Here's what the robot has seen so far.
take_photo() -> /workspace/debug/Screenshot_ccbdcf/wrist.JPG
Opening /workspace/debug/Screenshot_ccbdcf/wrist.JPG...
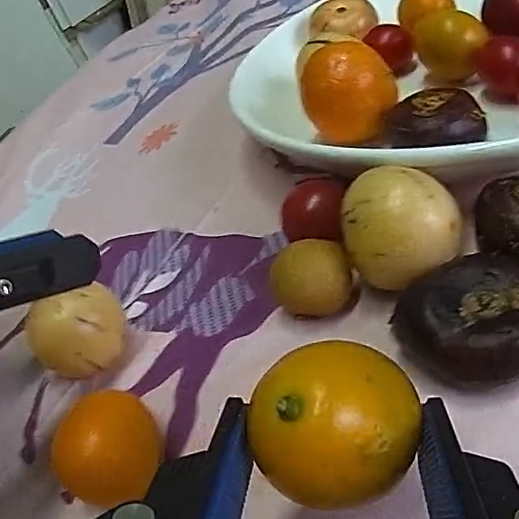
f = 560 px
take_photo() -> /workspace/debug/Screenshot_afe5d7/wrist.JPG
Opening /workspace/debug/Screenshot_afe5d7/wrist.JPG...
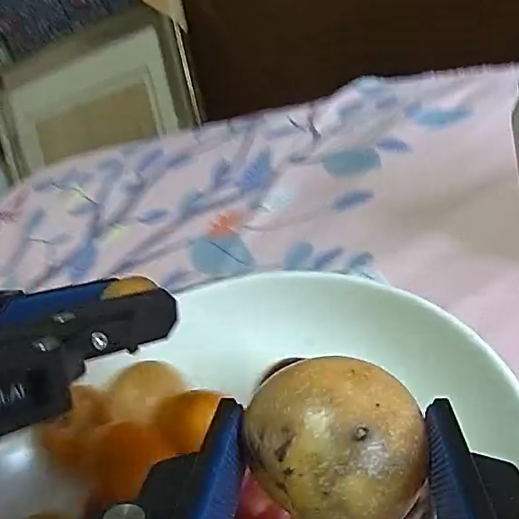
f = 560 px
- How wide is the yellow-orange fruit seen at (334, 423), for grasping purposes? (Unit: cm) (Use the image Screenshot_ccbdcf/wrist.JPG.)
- 3.6 centimetres.
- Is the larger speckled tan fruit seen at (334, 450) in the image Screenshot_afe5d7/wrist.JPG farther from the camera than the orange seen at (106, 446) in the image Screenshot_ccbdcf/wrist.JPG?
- Nope.
